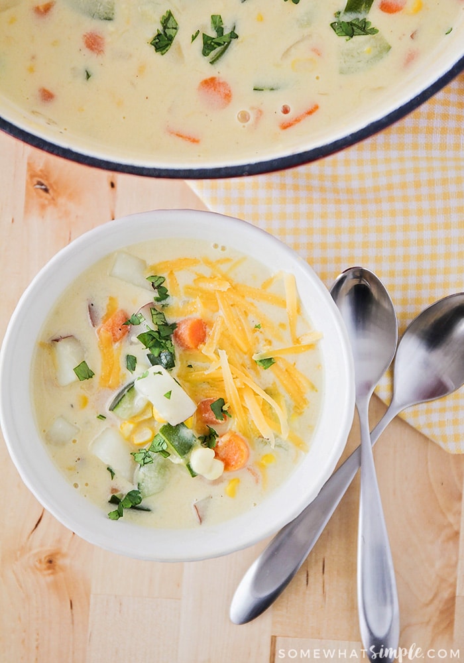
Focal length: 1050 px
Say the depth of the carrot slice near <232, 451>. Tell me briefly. Looks like 46.2 cm.
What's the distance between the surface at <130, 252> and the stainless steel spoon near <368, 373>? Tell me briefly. It comes to 12.4 cm.
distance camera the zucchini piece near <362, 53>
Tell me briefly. 44.4 cm from the camera.
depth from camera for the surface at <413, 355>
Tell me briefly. The camera is 49.7 cm from the surface at <413, 355>.
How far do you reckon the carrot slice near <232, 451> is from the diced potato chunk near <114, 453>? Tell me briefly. They're about 5.2 cm apart.
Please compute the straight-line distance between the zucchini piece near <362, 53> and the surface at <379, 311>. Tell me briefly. Somewhere around 11.9 cm.
